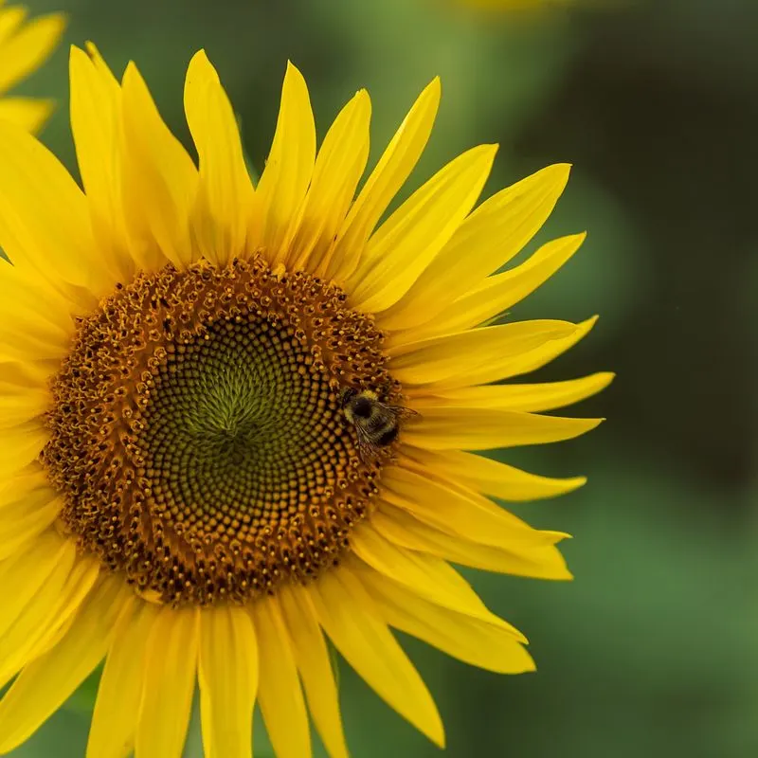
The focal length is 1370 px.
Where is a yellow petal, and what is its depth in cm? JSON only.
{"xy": [100, 153], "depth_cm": 31.9}
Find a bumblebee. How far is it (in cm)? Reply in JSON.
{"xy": [372, 421], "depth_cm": 33.5}
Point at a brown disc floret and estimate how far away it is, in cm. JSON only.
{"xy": [215, 430], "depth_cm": 34.0}
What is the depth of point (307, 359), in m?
0.342
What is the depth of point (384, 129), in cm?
44.8
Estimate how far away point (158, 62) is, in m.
0.450
